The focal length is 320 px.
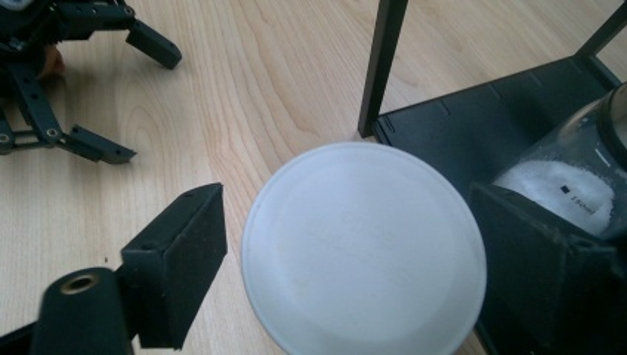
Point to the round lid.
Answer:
[363,250]

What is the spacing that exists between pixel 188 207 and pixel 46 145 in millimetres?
190

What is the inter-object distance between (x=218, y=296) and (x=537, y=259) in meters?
0.183

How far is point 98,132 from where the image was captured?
0.849 feet

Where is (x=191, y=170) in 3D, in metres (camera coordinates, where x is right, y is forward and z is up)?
(-0.092, 0.244, 0.006)

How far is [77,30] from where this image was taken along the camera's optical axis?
23.2 centimetres

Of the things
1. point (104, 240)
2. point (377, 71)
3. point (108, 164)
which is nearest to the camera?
point (377, 71)

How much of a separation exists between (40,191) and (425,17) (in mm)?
360

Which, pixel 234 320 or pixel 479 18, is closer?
pixel 234 320

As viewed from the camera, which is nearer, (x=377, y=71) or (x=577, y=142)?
(x=577, y=142)

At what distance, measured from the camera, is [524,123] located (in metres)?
0.242

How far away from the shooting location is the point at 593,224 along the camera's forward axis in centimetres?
14.7

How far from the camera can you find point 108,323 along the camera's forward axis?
0.165ft

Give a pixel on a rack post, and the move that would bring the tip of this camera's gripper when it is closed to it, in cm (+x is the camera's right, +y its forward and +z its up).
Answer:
(380, 67), offset (2.9, 6.8, 6.9)

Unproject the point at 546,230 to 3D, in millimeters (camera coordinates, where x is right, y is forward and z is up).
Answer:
(50, 69, -11)

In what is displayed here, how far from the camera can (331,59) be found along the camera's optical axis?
29.0 centimetres

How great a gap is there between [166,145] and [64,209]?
83 millimetres

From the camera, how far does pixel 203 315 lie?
7.88 inches

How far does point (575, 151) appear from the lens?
136 mm
